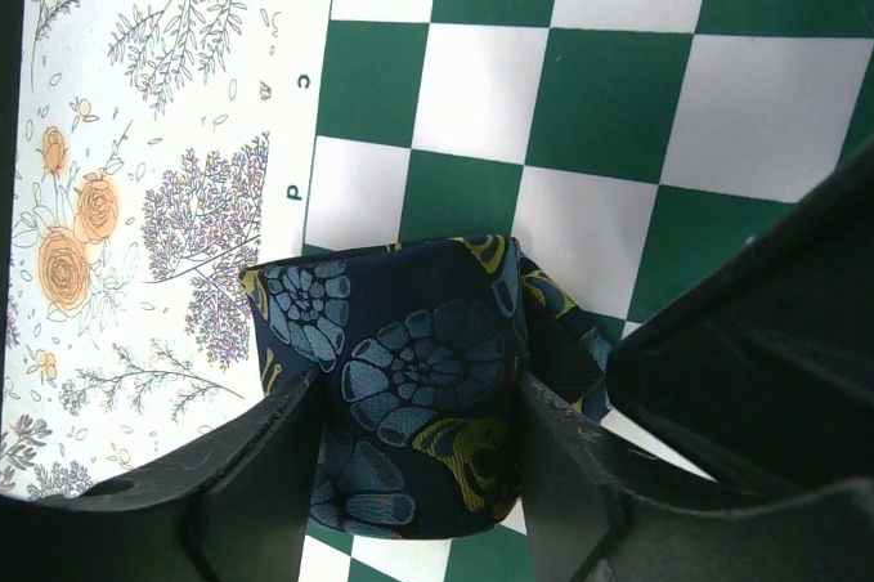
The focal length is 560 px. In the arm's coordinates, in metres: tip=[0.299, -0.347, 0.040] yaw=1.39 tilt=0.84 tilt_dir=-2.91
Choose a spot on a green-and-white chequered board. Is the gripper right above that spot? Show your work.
Green-and-white chequered board: at (617, 129)
Spot straight below the gripper: (416, 384)
Offset right in the image ≈ 0.046 m
Offset up in the image ≈ 0.068 m
Image right, in the arm's axes = (cos(yaw), sin(yaw)) = (cos(1.39), sin(1.39)) = (0.180, 0.984)
Image up, in the arm's axes = (-sin(yaw), cos(yaw)) = (-0.984, 0.180)
Move = offset right × image right + offset up × image up = 0.046 × (0.180, 0.984) + 0.068 × (-0.984, 0.180) = (-0.059, 0.058) m
New position = tip + move = (0.299, -0.347) + (-0.059, 0.058) = (0.240, -0.289) m
Distance to move = √((-0.059)² + 0.058²) = 0.083 m
Lined up (within 0.02 m)? 0.083 ≥ 0.02, so no
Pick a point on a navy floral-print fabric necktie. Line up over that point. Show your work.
Navy floral-print fabric necktie: at (424, 318)
Spot straight below the gripper: (416, 384)
Offset right in the image ≈ 0.013 m
Offset up in the image ≈ 0.022 m
Image right, in the arm's axes = (cos(yaw), sin(yaw)) = (cos(1.39), sin(1.39)) = (0.180, 0.984)
Image up, in the arm's axes = (-sin(yaw), cos(yaw)) = (-0.984, 0.180)
Move = offset right × image right + offset up × image up = 0.013 × (0.180, 0.984) + 0.022 × (-0.984, 0.180) = (-0.019, 0.017) m
New position = tip + move = (0.299, -0.347) + (-0.019, 0.017) = (0.280, -0.330) m
Distance to move = √((-0.019)² + 0.017²) = 0.025 m
Lined up to begin with (within 0.02 m)? 0.025 ≥ 0.02, so no
